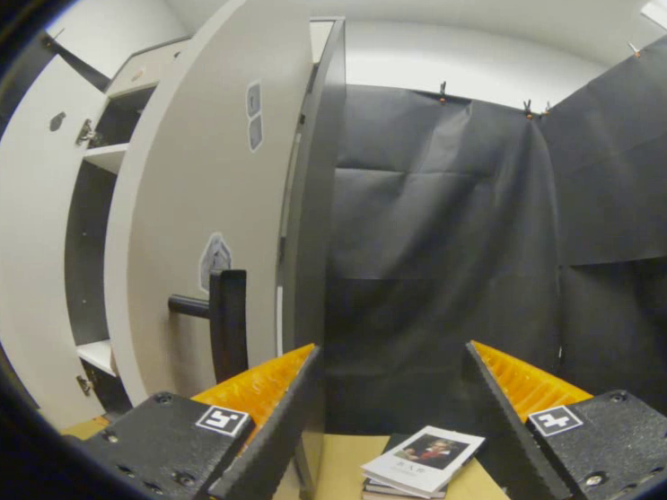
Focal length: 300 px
farther one between the spot at pixel x=294, y=319 and the spot at pixel x=526, y=337 ... The spot at pixel x=526, y=337.
depth gap the spot at pixel x=395, y=138 vs the spot at pixel x=300, y=174 ... 54.4 cm.
estimated depth of the spot at pixel x=328, y=320 ... 86.7 cm.
Euclidean distance the spot at pixel x=395, y=138 to the spot at pixel x=328, y=320 ... 71.0 cm.
estimated depth of the spot at pixel x=475, y=280 ... 81.1 cm.
